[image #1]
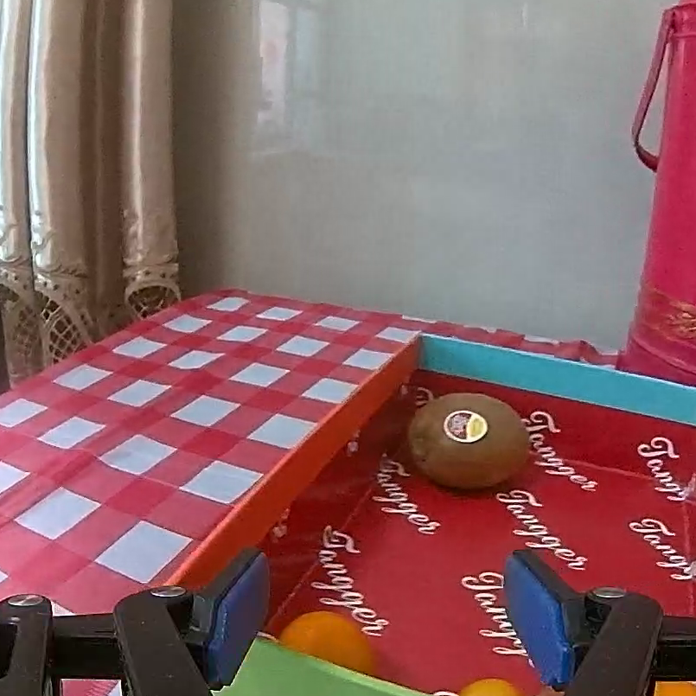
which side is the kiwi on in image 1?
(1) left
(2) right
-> 2
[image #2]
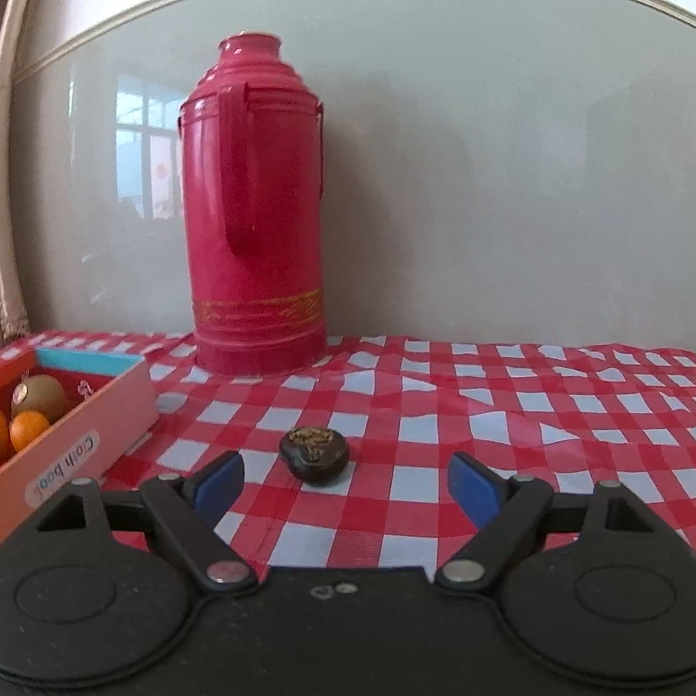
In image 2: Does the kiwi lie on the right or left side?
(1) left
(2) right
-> 1
